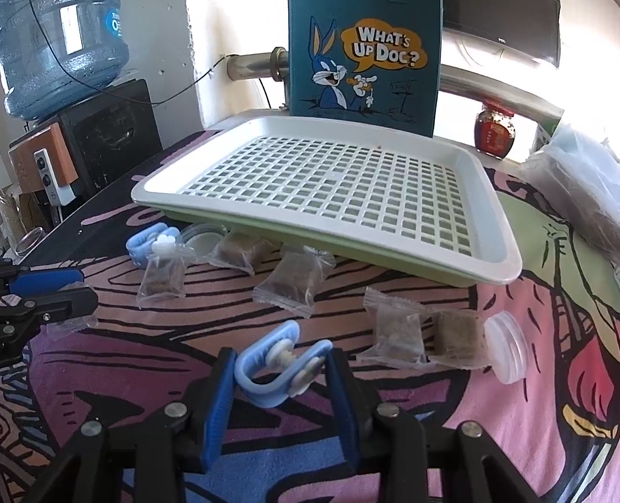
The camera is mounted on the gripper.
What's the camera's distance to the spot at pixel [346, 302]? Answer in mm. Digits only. 175
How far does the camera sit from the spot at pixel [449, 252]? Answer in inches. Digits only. 6.2
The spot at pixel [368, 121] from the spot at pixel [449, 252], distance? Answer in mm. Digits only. 375
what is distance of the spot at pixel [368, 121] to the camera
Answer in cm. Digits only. 45.8
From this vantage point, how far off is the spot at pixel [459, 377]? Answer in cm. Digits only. 13.4
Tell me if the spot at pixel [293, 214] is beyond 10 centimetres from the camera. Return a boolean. true
